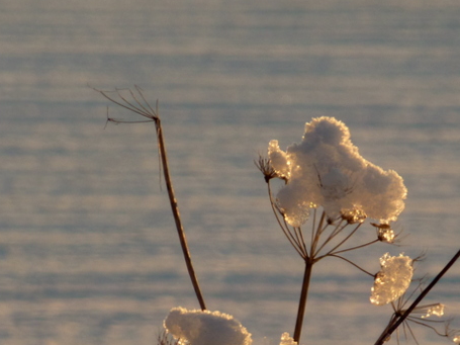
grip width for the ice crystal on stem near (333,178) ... 5.2 cm
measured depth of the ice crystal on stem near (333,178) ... 61.9 cm
